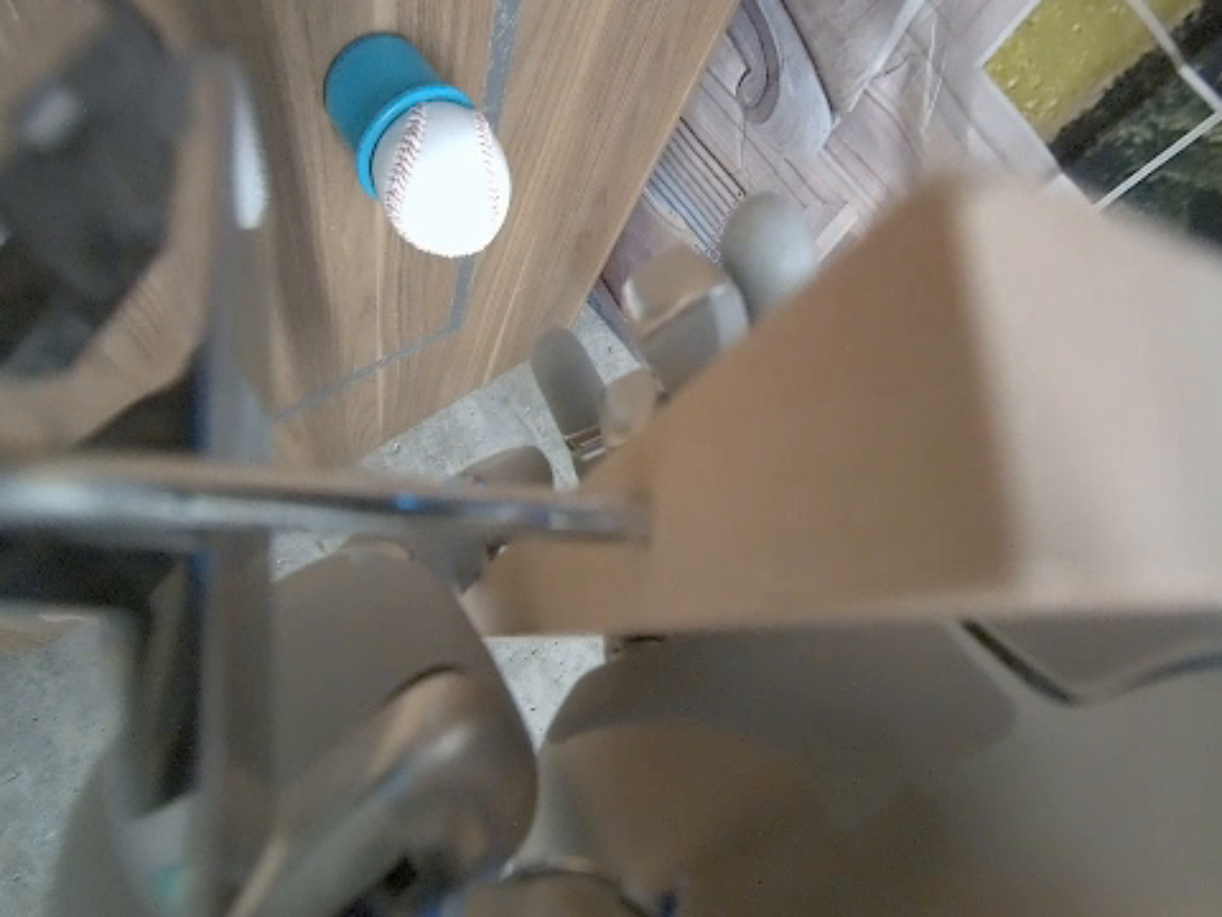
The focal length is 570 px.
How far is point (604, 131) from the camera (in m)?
0.520
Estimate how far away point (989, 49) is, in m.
0.409
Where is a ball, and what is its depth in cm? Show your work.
Pixel: (441, 169)
Endpoints: (384, 199), (504, 159)
Apparent size = √((504 - 384)² + (199 - 159)²) = 126 px
Actual size ≈ 6.5 cm
Depth = focal length · actual size / apparent size = 570 · 6.5 / 126 = 29.4 cm
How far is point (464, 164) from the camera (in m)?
0.291
